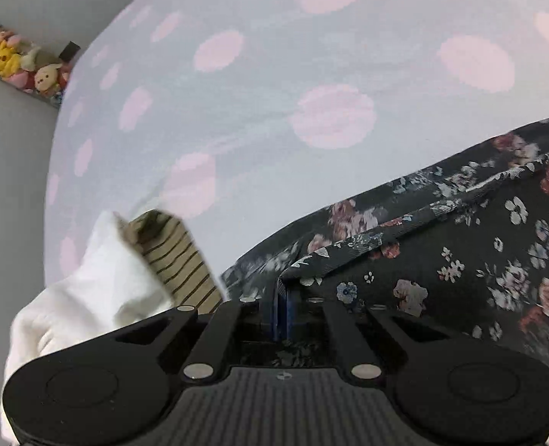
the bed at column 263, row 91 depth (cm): 25
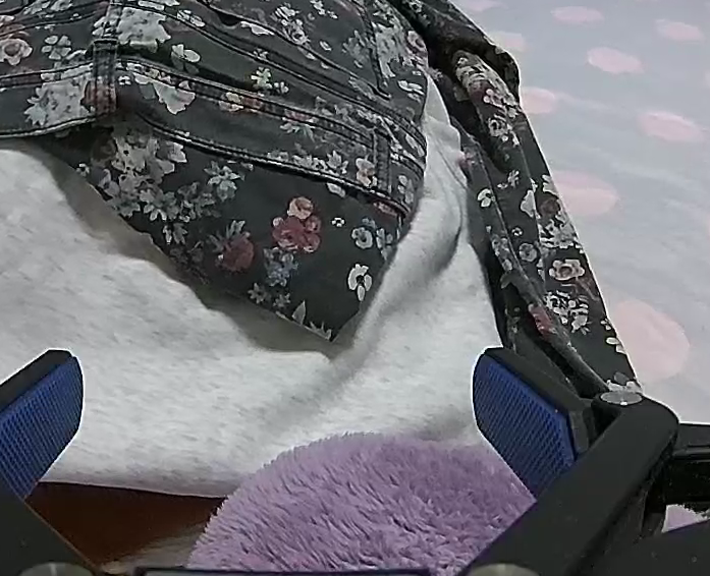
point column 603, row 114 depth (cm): 74
